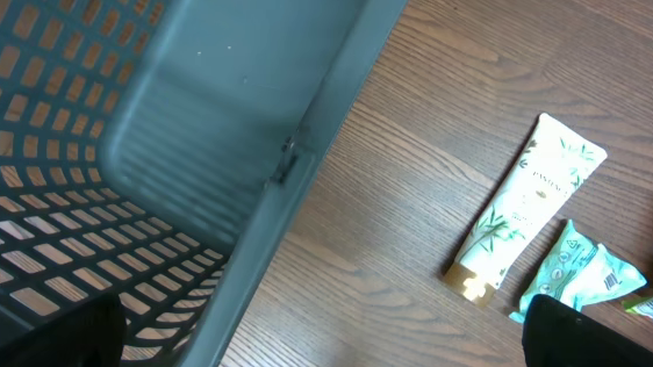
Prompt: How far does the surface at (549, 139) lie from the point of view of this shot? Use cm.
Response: 40.1 centimeters

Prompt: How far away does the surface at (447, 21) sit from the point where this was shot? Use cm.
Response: 42.9 centimeters

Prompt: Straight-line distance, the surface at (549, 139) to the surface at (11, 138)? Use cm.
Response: 53.0 centimeters

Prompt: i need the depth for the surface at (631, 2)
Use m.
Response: 0.410 meters

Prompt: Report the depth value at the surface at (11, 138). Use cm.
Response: 33.9 centimeters

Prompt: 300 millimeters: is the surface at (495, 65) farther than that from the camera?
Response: yes

